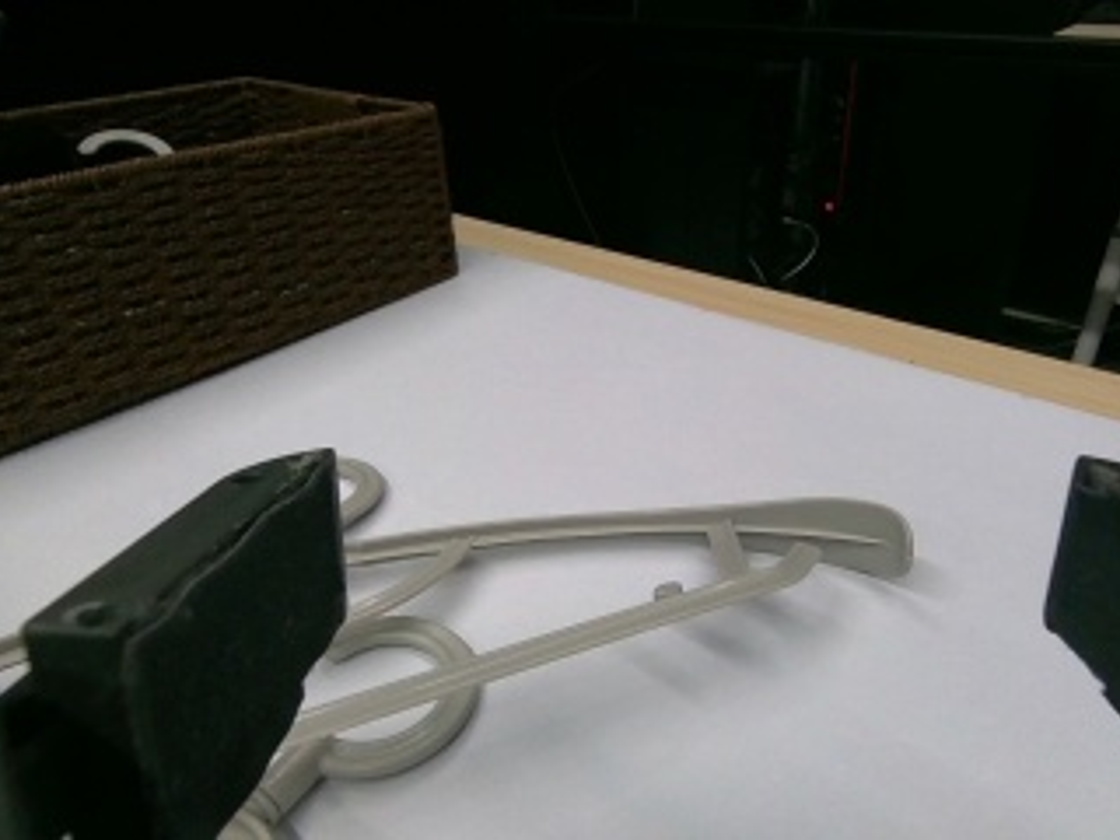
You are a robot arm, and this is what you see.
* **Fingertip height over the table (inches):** 5.7
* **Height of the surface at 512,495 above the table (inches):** 0.0
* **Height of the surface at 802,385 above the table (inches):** 0.0
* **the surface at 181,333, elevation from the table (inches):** 1.4
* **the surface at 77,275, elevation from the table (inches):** 3.2
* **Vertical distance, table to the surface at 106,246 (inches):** 3.6
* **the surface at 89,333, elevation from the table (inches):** 2.0
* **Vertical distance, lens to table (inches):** 8.2
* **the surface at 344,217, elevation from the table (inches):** 2.8
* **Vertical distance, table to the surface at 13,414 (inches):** 0.9
